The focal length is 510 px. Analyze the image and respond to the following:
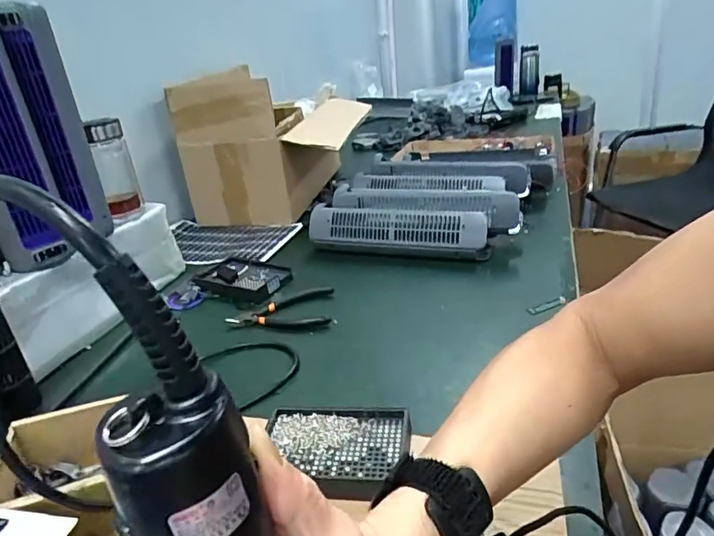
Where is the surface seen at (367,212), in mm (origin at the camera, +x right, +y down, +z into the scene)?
(18, -92, 859)

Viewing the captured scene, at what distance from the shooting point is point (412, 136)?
1657 millimetres

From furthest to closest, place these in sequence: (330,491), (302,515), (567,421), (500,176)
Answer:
(500,176) > (330,491) > (567,421) > (302,515)

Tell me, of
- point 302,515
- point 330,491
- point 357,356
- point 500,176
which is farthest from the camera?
point 500,176

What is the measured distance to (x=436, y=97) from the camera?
2225 millimetres

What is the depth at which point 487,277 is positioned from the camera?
765mm

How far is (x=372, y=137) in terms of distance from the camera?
164.8 cm

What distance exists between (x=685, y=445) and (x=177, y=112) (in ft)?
3.568

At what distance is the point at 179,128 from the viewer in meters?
0.988

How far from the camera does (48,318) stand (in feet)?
2.112

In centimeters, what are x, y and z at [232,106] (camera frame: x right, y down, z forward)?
(-23.9, -30.9, 97.8)

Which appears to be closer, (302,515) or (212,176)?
(302,515)

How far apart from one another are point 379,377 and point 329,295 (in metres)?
0.196

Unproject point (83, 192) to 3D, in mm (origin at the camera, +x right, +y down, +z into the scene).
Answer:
(-368, -102, 682)

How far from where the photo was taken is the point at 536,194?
1038mm

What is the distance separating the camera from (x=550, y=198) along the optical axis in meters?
1.040

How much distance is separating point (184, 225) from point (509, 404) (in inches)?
36.24

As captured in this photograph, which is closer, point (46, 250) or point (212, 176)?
point (46, 250)

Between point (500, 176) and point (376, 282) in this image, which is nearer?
point (376, 282)

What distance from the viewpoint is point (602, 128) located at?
2442 mm

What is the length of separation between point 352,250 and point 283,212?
1.107 feet

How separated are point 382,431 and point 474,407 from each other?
0.200 m

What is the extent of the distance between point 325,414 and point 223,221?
68.7cm
